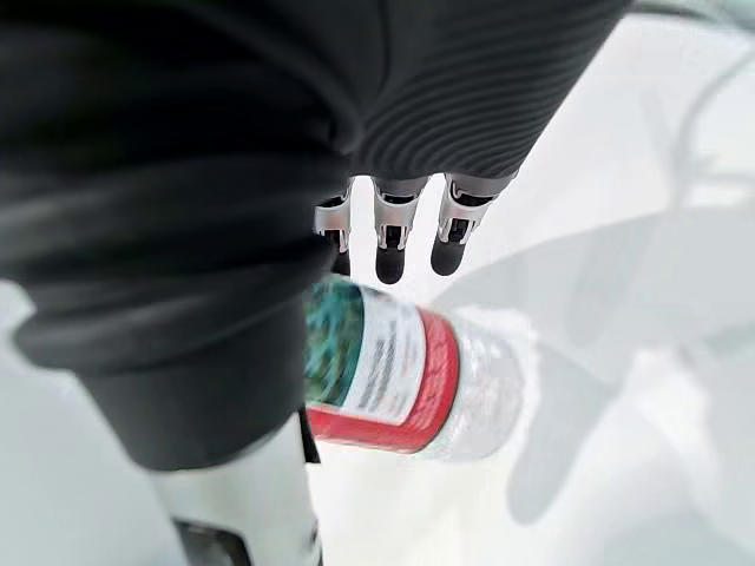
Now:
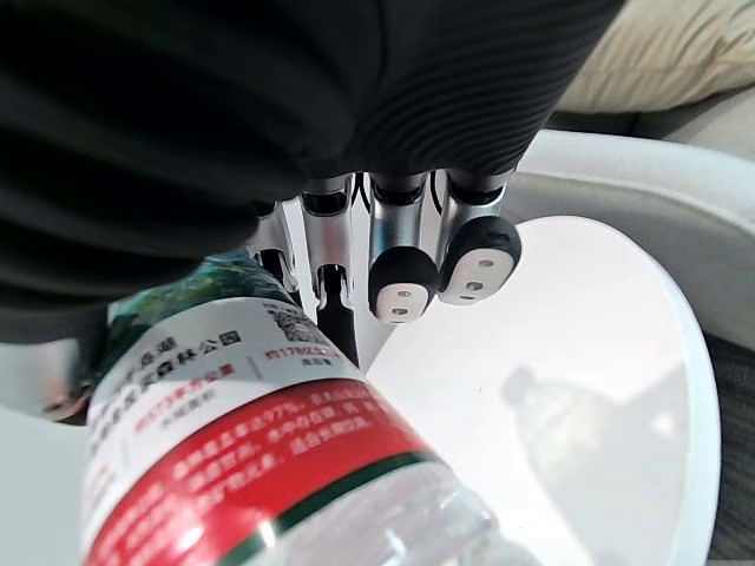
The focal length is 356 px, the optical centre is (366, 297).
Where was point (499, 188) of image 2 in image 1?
on the gripper
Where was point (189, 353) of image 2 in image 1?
moved
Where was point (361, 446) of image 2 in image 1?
moved
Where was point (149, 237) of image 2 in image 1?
on the gripper
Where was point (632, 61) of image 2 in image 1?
out of view
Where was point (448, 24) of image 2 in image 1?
on the gripper
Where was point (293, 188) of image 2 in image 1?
on the gripper
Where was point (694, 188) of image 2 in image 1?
out of view
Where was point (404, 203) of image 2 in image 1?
on the gripper
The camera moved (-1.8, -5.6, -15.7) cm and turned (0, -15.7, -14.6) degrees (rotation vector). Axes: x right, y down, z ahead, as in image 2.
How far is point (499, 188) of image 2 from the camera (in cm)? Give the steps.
Match in image 1: it moves with the camera, so can't triangulate
Estimated depth ~ 9.8 cm
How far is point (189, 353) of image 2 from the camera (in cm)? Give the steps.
Match in image 1: it moved, so can't triangulate
Estimated depth ~ 6.9 cm
